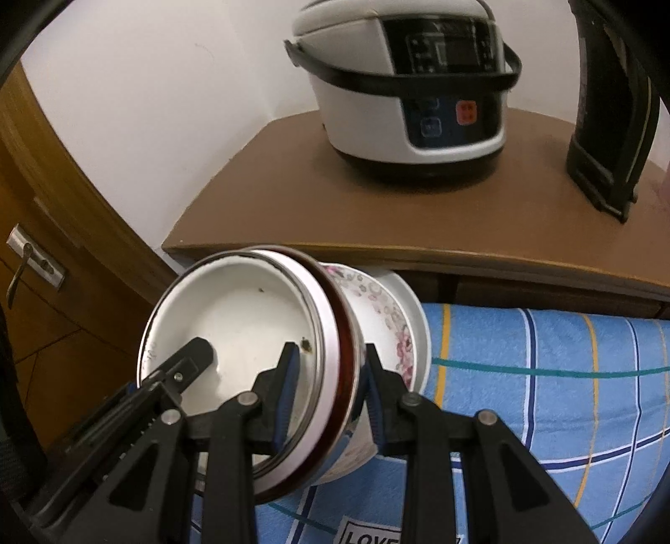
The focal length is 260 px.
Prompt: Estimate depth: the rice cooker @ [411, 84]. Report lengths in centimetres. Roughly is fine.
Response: I'd estimate 13 cm.

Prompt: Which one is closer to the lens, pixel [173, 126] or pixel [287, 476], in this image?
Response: Pixel [287, 476] is closer to the camera.

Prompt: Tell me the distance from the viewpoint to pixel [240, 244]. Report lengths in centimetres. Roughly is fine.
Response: Maybe 26 cm.

